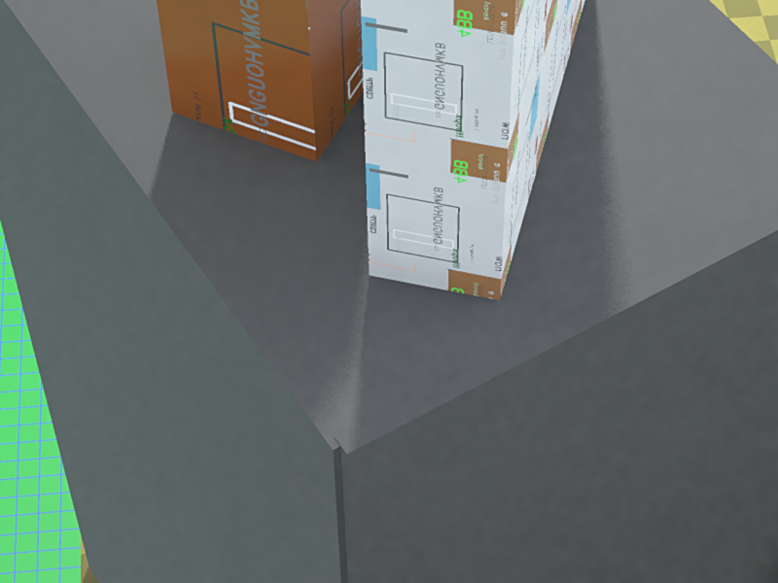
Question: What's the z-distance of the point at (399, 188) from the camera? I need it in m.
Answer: 0.76m

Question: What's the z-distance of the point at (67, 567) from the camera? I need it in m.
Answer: 2.28m

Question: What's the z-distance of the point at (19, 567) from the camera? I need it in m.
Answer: 2.28m

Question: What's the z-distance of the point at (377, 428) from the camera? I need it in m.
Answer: 0.76m

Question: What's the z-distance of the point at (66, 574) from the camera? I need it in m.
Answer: 2.27m

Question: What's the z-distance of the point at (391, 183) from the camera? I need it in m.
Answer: 0.76m

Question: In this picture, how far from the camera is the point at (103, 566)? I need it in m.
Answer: 1.44m

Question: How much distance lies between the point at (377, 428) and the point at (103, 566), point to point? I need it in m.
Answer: 0.72m

